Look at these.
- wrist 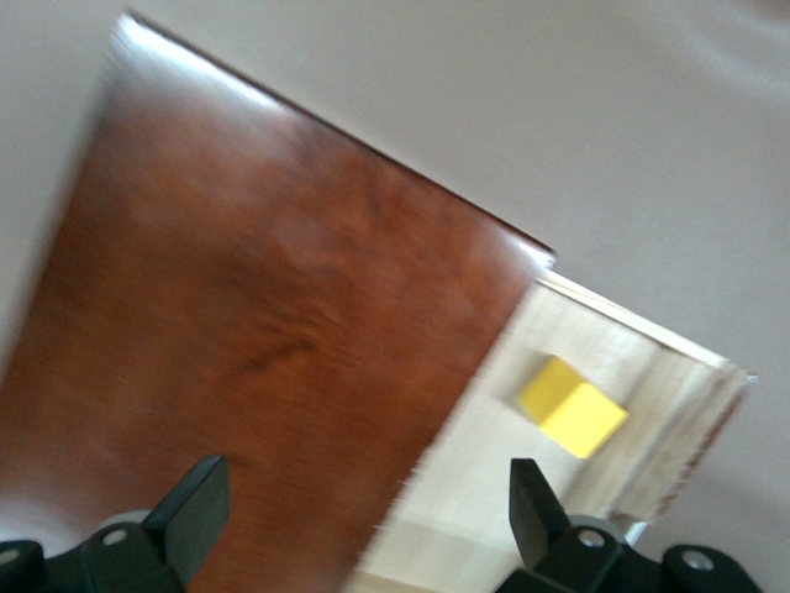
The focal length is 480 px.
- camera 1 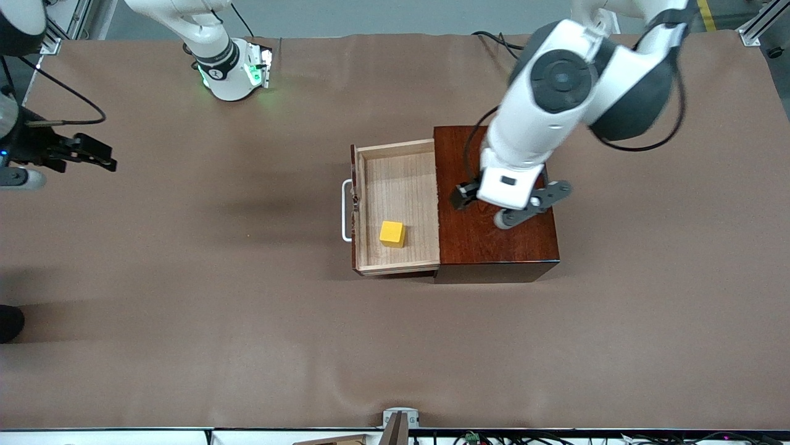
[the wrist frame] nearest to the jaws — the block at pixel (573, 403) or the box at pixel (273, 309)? box
